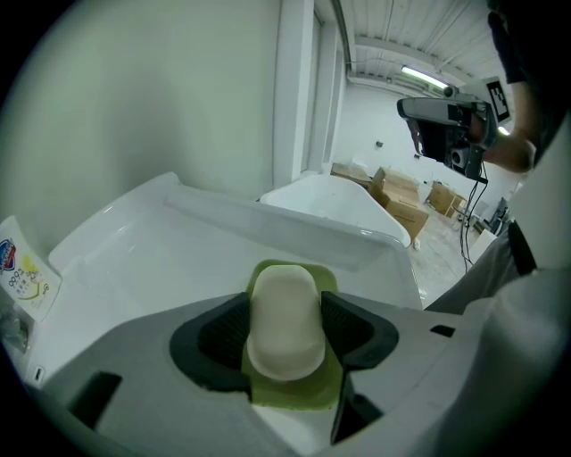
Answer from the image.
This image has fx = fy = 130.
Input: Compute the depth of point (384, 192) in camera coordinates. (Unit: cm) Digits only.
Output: 135.7
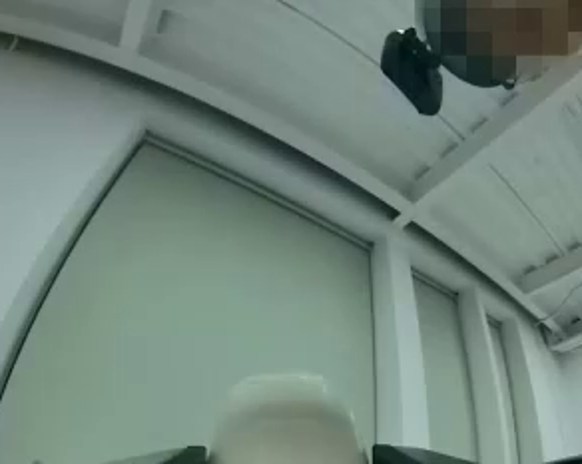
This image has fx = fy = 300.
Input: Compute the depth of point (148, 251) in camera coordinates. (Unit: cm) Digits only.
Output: 124.4
